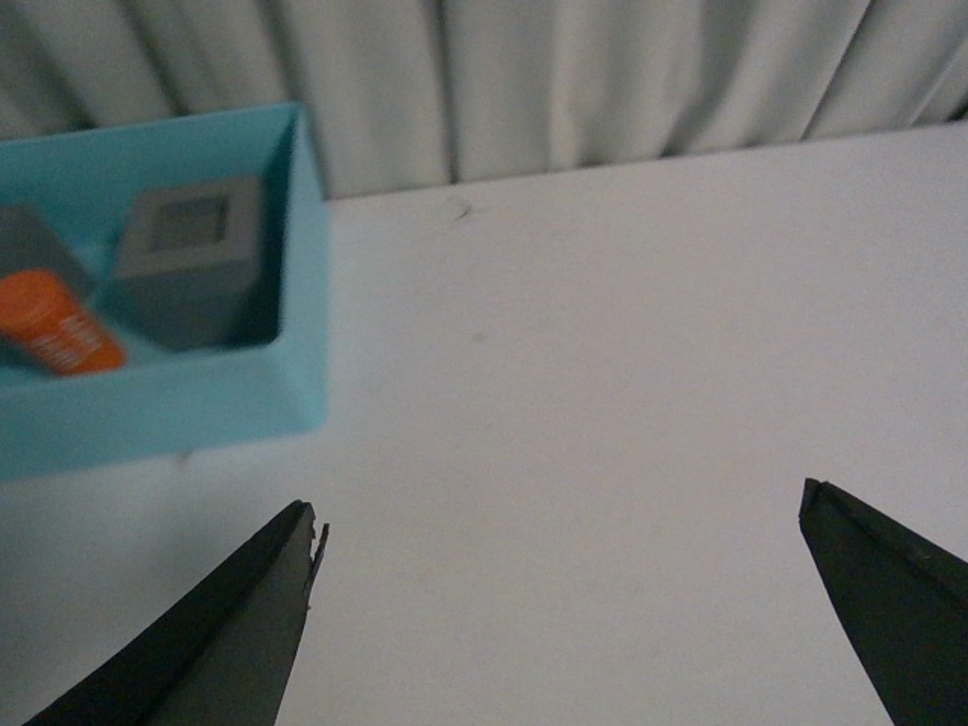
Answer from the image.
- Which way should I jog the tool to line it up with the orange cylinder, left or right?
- left
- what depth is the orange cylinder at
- 36.9 cm
